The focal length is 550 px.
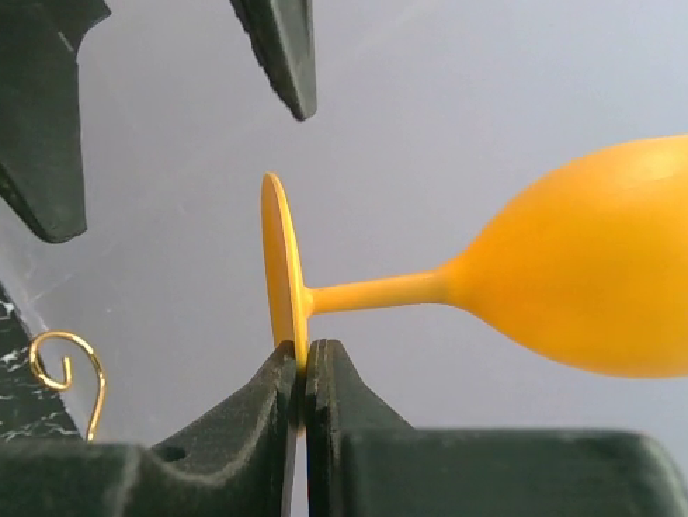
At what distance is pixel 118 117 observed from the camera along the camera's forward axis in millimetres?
637

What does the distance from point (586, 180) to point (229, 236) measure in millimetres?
491

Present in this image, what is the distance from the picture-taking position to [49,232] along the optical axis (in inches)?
6.23

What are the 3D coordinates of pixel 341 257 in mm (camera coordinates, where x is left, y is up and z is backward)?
(2, 0, -585)

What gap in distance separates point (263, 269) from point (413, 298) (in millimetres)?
452

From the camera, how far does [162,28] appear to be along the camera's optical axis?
623 mm

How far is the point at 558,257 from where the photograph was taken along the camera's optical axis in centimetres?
15.5

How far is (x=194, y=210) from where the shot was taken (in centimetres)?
62.0

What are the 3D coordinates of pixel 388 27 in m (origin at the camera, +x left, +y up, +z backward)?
(-0.045, 0.233, -0.569)

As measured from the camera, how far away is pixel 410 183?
56.8 cm

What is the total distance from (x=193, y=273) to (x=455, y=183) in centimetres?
30.3

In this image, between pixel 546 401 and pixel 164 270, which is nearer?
pixel 546 401

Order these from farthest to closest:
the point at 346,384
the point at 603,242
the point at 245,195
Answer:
the point at 245,195
the point at 603,242
the point at 346,384

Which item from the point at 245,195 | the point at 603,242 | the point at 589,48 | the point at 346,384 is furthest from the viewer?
the point at 245,195

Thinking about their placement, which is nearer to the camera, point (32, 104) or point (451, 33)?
point (32, 104)

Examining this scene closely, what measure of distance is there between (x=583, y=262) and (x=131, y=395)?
599 millimetres

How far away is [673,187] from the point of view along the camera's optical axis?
0.152 m

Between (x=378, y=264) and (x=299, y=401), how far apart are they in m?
0.453

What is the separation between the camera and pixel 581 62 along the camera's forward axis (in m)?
0.529

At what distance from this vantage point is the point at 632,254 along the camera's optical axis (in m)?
0.149

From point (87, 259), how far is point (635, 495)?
0.694m

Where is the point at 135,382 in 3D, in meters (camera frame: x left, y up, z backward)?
(0.244, -0.146, -0.635)

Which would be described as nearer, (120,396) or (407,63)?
(407,63)
